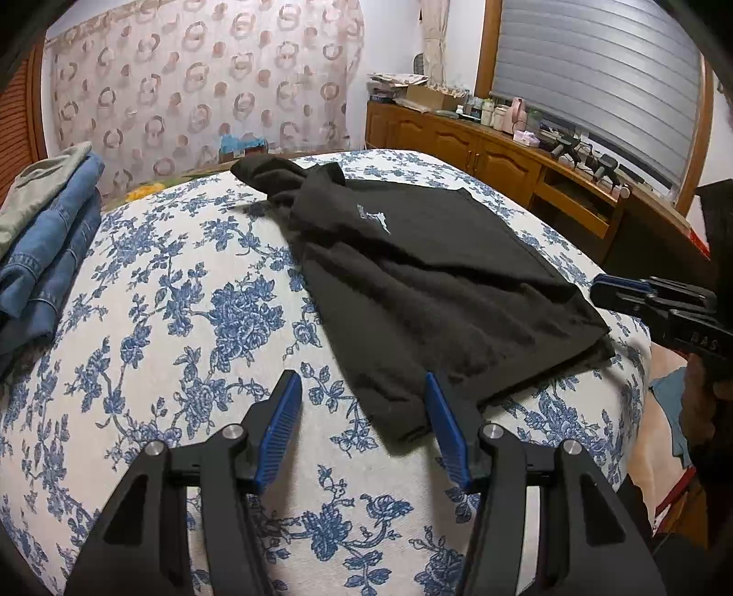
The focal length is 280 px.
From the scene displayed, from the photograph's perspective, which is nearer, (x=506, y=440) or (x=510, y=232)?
(x=506, y=440)

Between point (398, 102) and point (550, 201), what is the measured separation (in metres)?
1.255

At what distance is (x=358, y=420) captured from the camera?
12.0 centimetres

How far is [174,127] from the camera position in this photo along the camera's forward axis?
4.112 feet

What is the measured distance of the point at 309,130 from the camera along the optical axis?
5.720 ft

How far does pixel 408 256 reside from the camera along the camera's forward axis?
0.601ft

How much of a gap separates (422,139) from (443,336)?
1.751 meters

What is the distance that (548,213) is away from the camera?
44.09 inches

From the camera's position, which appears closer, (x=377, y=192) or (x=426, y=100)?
(x=377, y=192)

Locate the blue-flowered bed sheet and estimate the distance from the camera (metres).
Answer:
[206,321], 0.150 metres

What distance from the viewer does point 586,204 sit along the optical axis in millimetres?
852

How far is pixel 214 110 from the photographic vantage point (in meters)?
1.338

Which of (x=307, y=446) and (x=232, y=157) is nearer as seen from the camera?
(x=307, y=446)

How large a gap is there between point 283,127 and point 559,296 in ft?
6.783

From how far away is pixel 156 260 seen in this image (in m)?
0.187

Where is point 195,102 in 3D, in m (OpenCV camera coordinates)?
(-1.097, -1.313, 1.225)

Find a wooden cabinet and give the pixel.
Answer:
[481, 142]

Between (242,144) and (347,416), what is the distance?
197.4 cm

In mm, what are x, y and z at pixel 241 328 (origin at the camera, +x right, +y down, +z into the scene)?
(-71, 14, 150)
